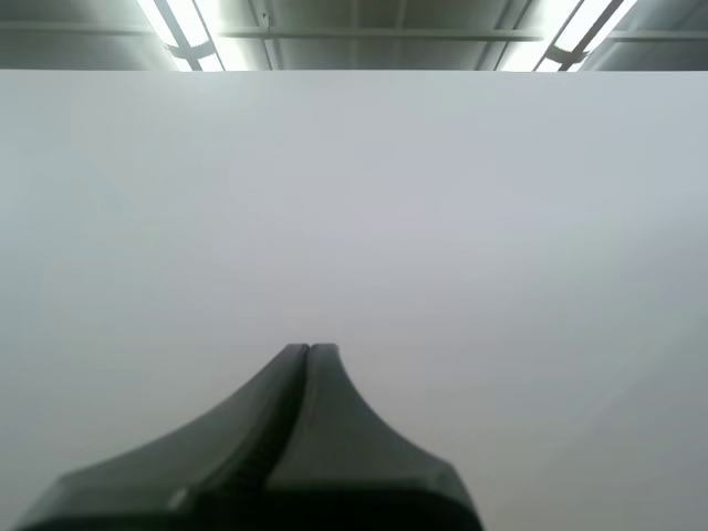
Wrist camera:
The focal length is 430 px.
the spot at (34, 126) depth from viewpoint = 0.525 m
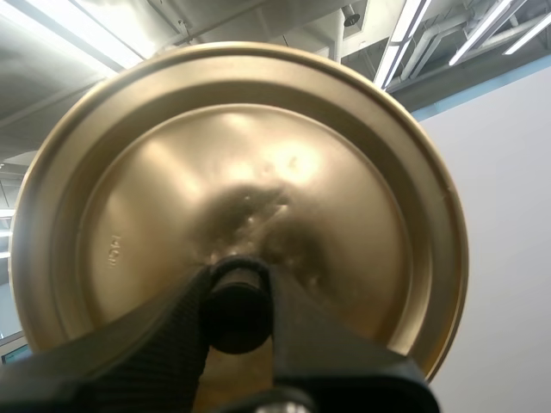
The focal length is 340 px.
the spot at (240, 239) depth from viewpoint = 0.149 m
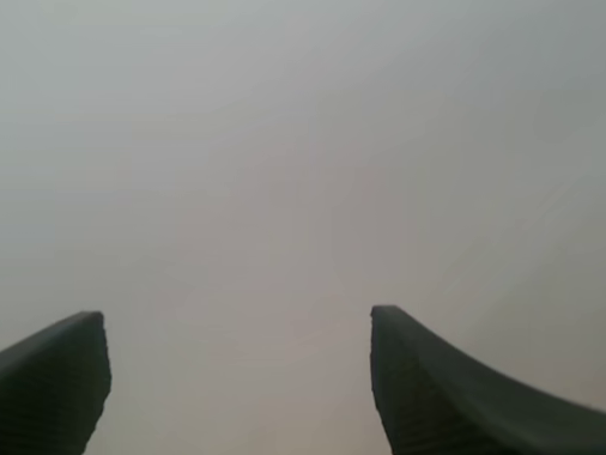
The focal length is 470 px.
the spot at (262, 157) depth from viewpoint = 0.354 m
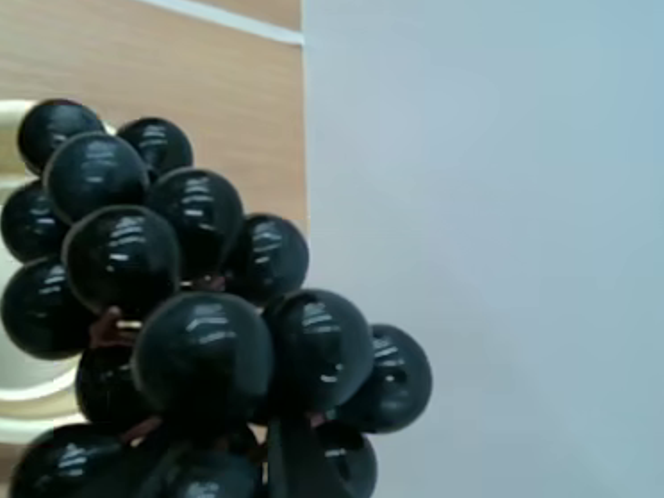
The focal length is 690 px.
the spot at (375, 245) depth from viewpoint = 0.448 m
